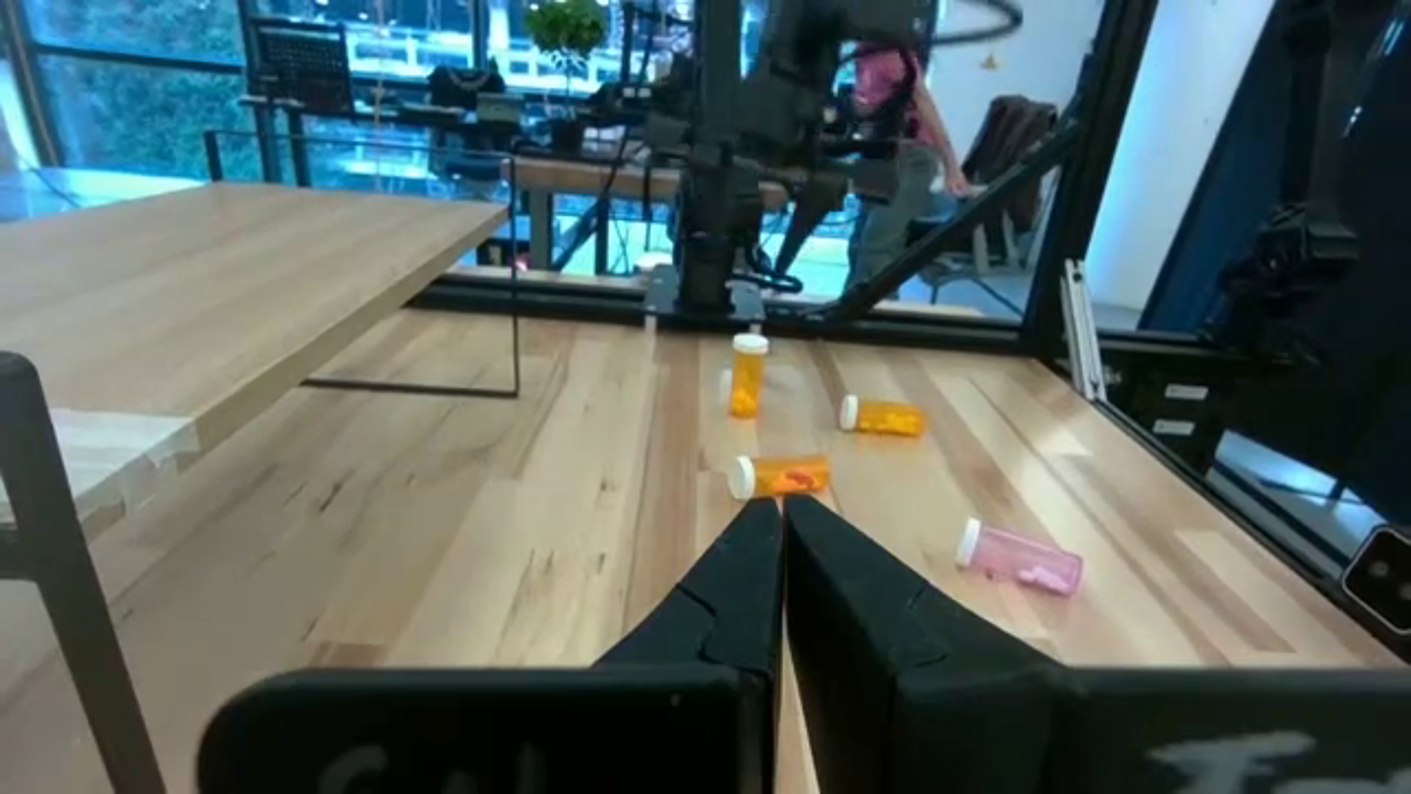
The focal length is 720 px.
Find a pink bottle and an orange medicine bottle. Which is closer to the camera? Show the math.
Pink bottle: at (997, 552), depth ≈ 40.3 cm
Orange medicine bottle: at (752, 345), depth ≈ 57.2 cm
Compare the depths: 40.3 < 57.2
Closer to the camera: pink bottle
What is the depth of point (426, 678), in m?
0.04
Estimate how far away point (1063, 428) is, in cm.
60.8
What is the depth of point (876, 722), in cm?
6.2
